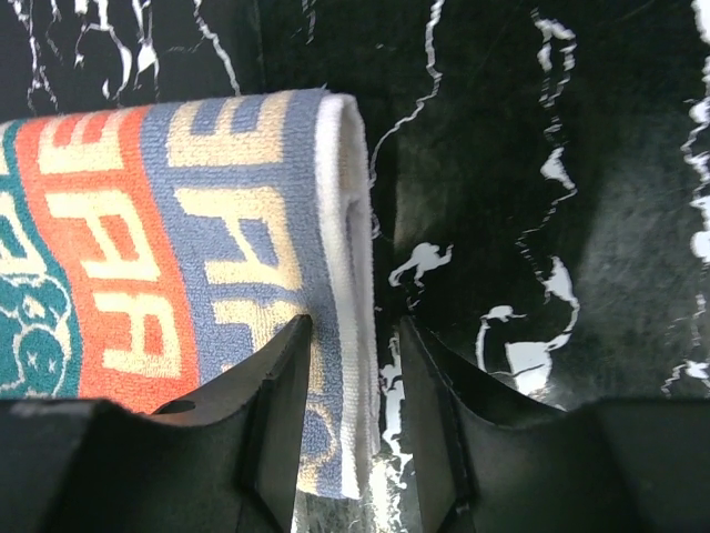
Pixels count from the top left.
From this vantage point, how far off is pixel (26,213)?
166 mm
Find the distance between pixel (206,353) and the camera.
165 mm
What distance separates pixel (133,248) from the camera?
158 mm
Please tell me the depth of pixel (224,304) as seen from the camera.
156 mm
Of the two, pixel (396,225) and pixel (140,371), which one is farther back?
Pixel (140,371)
